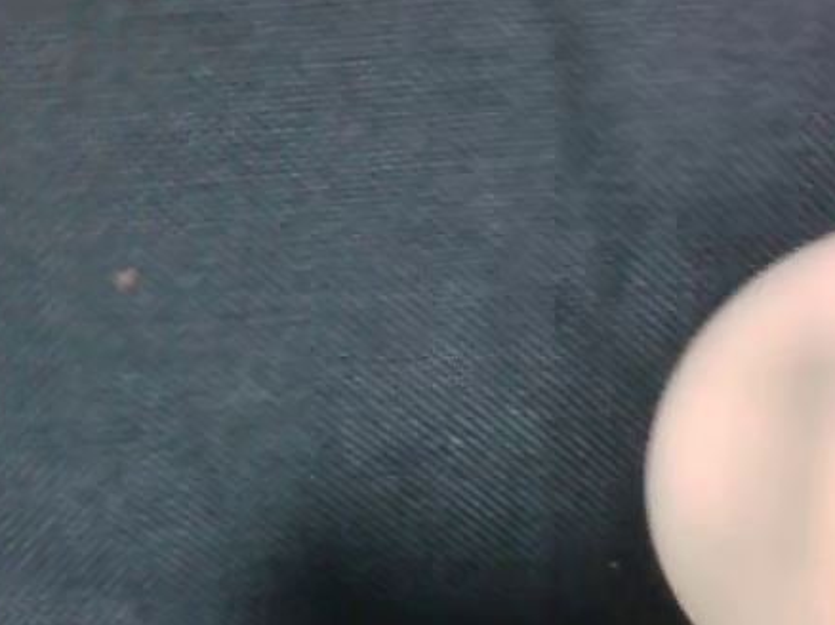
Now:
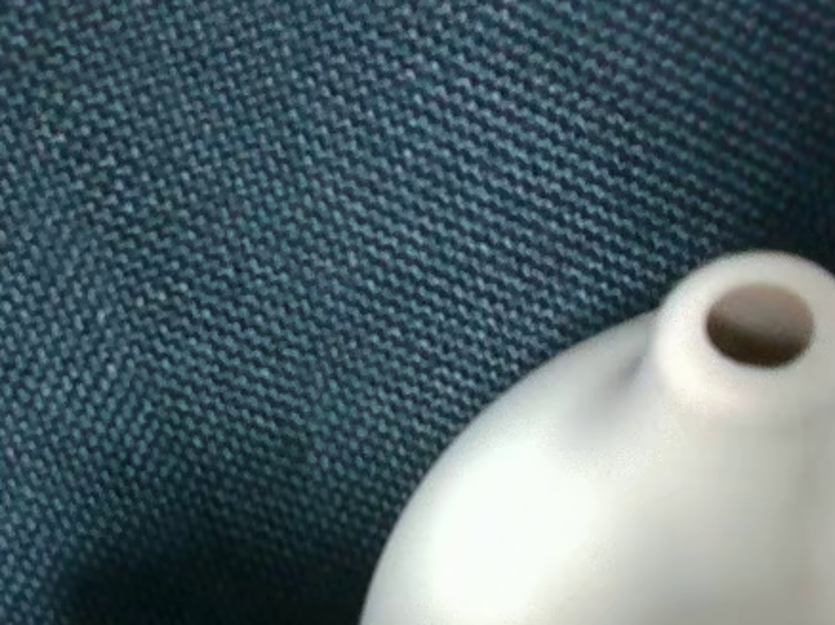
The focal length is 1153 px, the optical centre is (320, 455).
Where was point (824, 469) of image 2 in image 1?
out of view
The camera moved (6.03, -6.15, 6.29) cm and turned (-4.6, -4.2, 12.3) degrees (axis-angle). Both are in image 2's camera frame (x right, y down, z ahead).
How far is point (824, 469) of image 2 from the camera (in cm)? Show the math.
In image 1: out of view, so can't triangulate
Estimated depth ≈ 8.0 cm
